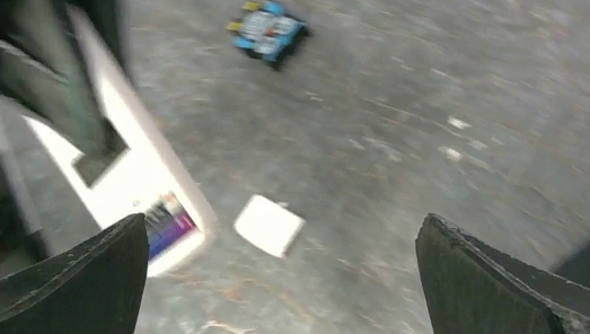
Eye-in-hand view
the spot at pixel (405,213) distance from viewpoint = 351 mm
Euclidean the spot at pixel (113,156)–the spot at pixel (296,124) = 215 mm
more remote of the spot at pixel (491,230) and the spot at pixel (272,66) = the spot at pixel (272,66)
measured depth of the spot at pixel (560,235) = 307 mm
closer one (the spot at pixel (113,156), the spot at pixel (296,124)) = the spot at pixel (113,156)
